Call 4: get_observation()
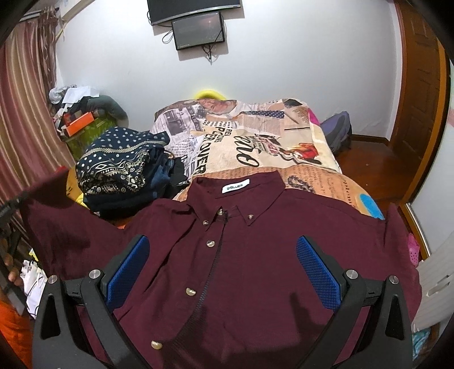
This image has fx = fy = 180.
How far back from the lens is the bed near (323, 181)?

32.3 centimeters

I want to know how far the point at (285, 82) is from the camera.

121.6 centimeters

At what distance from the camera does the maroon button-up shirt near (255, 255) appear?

22.5 centimeters

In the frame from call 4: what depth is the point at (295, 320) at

13.9 centimeters

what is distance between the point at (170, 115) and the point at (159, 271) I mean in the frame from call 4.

65.5 centimeters

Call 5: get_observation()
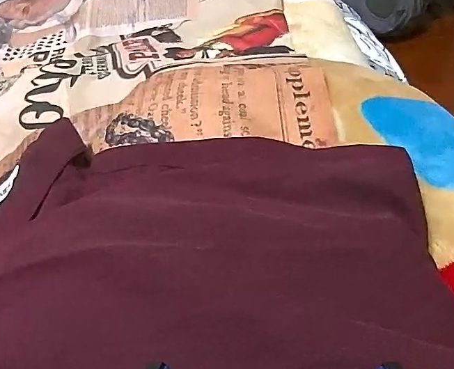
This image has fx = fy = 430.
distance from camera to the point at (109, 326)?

16.4 centimeters

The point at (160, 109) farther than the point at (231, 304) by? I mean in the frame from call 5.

14.4 centimeters

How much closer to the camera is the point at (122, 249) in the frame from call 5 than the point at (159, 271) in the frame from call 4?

3.4 centimeters

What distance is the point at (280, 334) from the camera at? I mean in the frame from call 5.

14.9 centimeters

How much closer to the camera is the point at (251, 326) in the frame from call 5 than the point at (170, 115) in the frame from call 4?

54.2 centimeters

